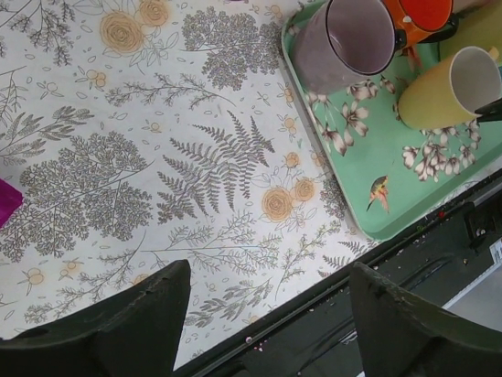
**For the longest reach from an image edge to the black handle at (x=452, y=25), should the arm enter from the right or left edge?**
left

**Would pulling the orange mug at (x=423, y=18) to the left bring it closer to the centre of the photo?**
yes

